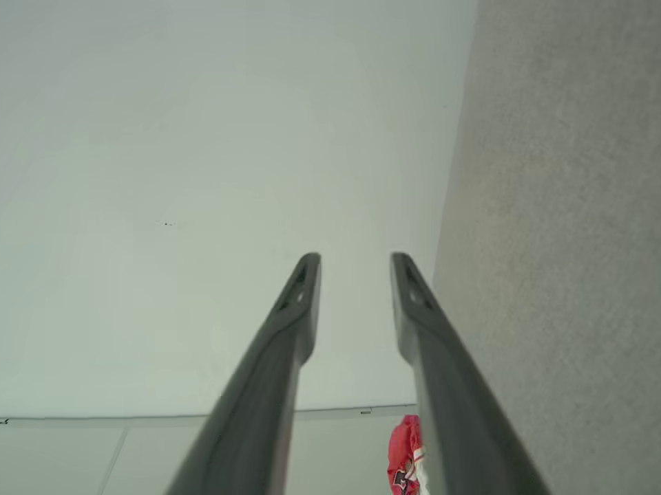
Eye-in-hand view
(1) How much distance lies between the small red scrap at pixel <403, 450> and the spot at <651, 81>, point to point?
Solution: approx. 64.8 cm
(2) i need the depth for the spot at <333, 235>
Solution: approx. 71.5 cm
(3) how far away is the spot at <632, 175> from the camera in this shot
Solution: approx. 13.4 cm
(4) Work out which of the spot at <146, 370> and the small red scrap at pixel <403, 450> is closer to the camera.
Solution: the small red scrap at pixel <403, 450>
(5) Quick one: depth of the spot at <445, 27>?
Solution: approx. 49.3 cm
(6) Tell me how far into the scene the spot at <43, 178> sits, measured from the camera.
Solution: approx. 65.0 cm
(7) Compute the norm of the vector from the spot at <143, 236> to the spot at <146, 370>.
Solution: approx. 45.6 cm
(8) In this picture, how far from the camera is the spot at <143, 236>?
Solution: approx. 72.7 cm
